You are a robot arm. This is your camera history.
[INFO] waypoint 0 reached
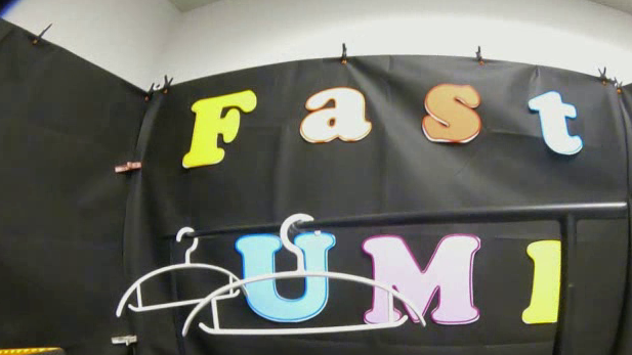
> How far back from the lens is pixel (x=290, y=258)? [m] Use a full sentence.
The photo places pixel (x=290, y=258) at a depth of 0.984 metres.
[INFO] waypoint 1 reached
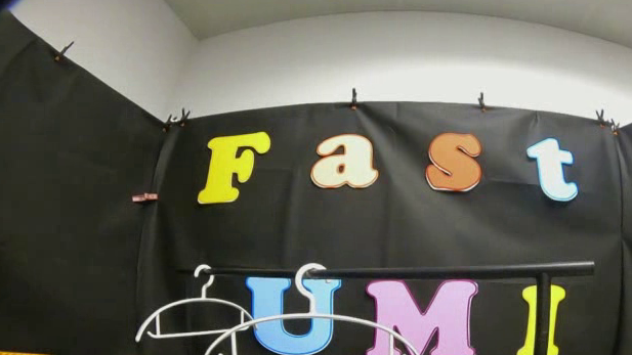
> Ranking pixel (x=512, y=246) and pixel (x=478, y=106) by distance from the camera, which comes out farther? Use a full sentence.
Seen from the camera, of pixel (x=512, y=246) and pixel (x=478, y=106) the further one is pixel (x=478, y=106).
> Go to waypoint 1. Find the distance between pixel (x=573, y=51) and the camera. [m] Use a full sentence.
Along the camera's viewing axis, pixel (x=573, y=51) is 1.622 metres out.
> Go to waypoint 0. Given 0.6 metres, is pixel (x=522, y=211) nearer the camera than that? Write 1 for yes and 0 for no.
1
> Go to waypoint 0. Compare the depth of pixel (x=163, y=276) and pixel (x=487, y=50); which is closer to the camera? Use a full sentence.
Depth-wise, of pixel (x=163, y=276) and pixel (x=487, y=50), the nearer is pixel (x=163, y=276).
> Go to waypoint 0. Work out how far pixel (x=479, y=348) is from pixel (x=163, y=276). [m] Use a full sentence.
The distance of pixel (x=479, y=348) from pixel (x=163, y=276) is about 1.087 metres.
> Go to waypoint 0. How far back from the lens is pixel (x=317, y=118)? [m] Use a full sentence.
From the lens, pixel (x=317, y=118) is about 1.129 metres away.
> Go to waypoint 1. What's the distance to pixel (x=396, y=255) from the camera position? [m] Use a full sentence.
Pixel (x=396, y=255) appears at a camera distance of 0.990 metres.
